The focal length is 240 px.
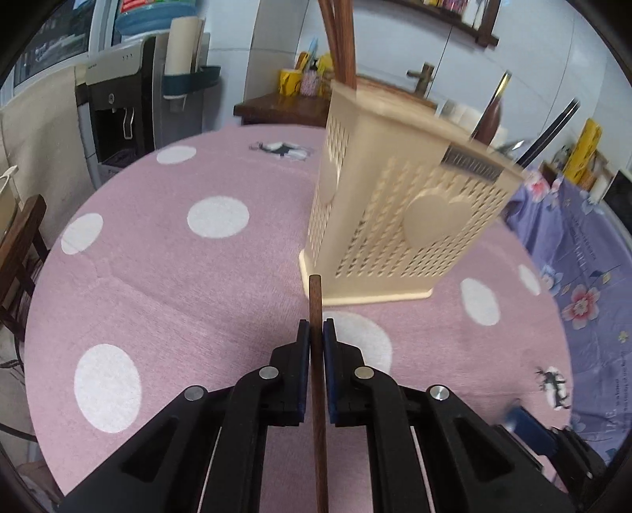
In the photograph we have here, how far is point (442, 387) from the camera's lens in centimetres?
6.5

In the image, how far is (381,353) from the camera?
0.177 metres

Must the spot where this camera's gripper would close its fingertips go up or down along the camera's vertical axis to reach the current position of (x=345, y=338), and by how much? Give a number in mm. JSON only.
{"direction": "down", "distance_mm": 22}

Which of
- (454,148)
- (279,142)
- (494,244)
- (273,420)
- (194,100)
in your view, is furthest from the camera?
(194,100)

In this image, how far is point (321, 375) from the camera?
11.2cm

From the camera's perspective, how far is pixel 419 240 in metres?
0.151

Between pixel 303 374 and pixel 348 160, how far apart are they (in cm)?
9.5

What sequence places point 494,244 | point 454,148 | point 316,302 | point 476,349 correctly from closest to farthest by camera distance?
point 454,148 < point 316,302 < point 476,349 < point 494,244

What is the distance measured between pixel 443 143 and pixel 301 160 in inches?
11.81

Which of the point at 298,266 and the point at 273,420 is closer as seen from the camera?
the point at 273,420

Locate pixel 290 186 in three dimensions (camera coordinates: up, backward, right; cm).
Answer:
(10.1, -30.3, -3.4)

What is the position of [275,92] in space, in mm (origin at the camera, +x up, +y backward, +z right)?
(671, -759, -158)

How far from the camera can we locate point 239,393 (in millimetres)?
67

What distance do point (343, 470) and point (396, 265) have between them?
0.496 feet

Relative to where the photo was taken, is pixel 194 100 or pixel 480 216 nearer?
pixel 480 216

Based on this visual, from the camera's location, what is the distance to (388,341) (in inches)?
7.27

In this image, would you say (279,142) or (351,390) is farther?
(279,142)

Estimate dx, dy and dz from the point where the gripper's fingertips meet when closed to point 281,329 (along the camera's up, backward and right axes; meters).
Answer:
(-0.013, -0.045, -0.026)

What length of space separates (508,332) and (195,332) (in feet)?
1.071

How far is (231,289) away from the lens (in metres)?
0.188

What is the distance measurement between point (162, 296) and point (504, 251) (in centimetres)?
48.9

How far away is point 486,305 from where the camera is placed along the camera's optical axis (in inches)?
9.33

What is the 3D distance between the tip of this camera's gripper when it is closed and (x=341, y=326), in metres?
0.061

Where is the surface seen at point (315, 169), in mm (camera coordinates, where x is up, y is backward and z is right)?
(145, -350, -1)

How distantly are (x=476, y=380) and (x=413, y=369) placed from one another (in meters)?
0.075

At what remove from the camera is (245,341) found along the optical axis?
0.162 m

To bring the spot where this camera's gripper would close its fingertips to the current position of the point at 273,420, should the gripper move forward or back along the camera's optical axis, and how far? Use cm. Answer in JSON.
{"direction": "back", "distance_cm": 6.5}
